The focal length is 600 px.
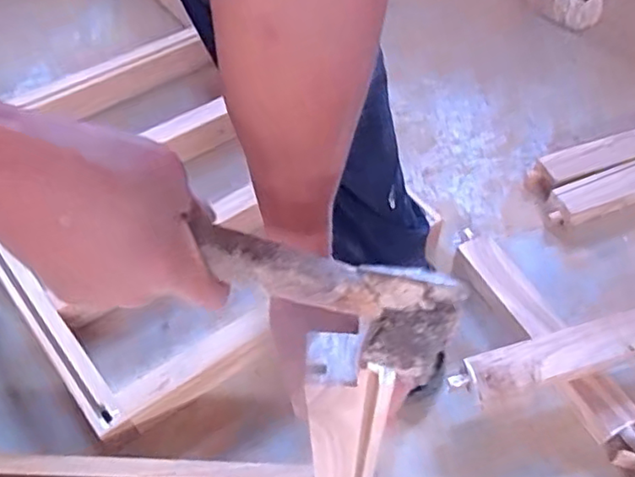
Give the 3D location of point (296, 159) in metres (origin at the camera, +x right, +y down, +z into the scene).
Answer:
(-0.011, -0.044, 0.367)

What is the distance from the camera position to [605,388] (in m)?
0.740

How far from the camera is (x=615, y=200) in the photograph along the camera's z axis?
1.016 meters

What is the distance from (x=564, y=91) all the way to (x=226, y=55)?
101.8 cm

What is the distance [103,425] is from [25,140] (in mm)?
533

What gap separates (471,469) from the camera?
2.348ft

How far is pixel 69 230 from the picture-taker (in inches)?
11.42

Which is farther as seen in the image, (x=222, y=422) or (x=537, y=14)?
(x=537, y=14)

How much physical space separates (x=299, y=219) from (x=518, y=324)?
52.0cm

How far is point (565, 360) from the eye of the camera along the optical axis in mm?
727

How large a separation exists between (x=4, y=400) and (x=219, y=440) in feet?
0.949

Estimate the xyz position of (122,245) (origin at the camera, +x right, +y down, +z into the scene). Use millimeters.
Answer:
(-90, 5, 294)

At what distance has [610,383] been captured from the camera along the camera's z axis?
74.5cm

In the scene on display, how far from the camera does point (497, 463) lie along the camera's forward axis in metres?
0.718

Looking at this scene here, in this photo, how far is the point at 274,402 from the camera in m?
0.776

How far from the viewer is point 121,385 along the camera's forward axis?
32.12 inches

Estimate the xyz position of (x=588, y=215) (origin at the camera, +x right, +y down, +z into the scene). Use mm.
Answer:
(459, -36, 997)

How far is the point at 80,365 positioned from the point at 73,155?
558 mm

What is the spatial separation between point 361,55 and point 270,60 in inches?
1.86
